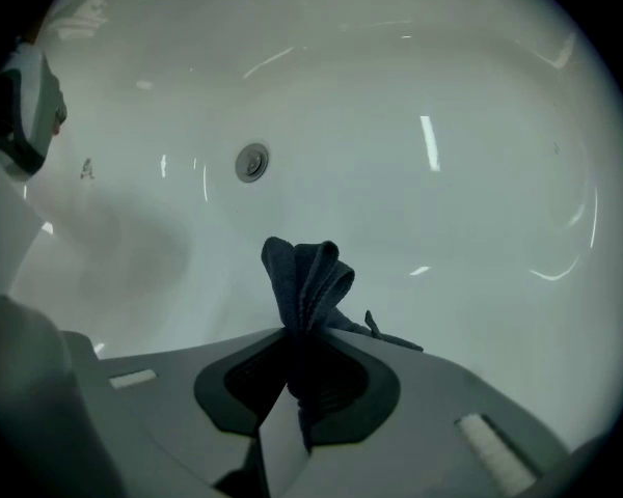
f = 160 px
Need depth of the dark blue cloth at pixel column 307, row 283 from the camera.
The depth is 10.4 centimetres.

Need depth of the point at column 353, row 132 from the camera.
The depth is 18.4 centimetres.

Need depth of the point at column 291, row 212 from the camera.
The depth is 22.5 centimetres.

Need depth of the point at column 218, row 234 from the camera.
The depth is 25.8 centimetres.

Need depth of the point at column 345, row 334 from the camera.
The depth is 8.9 centimetres.

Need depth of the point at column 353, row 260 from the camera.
The depth is 19.6 centimetres.

